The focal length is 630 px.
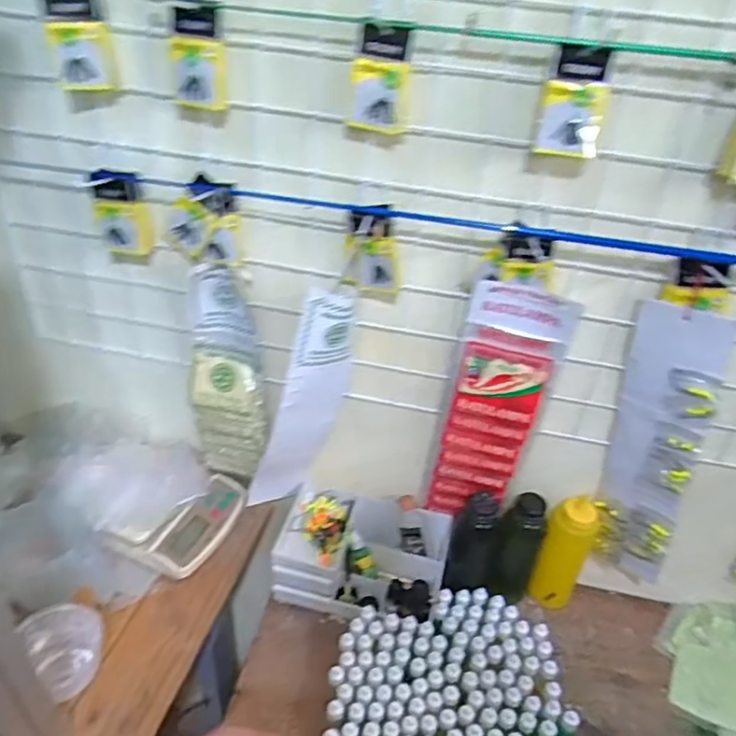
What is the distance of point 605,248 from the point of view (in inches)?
25.56

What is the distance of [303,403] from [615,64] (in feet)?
1.61

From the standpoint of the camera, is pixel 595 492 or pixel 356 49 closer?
pixel 356 49

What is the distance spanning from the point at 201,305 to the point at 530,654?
1.996 feet

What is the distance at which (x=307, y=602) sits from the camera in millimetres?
871

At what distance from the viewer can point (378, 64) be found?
1.918 feet

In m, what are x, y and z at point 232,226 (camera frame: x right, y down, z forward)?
(-0.153, -0.159, 0.710)

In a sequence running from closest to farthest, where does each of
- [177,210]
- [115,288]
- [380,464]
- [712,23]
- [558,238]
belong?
[712,23], [558,238], [177,210], [115,288], [380,464]

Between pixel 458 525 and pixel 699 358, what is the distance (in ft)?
1.24

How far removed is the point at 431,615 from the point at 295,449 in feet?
0.95

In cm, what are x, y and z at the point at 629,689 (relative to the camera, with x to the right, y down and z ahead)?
(34.5, 42.5, 83.4)

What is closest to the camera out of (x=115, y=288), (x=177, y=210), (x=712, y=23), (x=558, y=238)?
(x=712, y=23)

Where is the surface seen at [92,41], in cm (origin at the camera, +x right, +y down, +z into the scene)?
(-26.6, -31.6, 61.1)

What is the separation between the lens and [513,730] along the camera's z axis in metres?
0.73

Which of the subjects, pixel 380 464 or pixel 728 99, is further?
pixel 380 464

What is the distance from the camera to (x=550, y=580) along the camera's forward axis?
0.89m

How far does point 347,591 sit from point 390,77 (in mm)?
662

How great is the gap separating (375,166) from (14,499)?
0.64 meters

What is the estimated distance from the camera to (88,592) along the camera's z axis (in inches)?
29.91

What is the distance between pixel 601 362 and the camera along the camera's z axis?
74.8 cm

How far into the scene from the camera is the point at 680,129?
1.909 ft

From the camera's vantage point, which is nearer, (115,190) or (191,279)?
(115,190)

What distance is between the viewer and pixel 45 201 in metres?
0.75
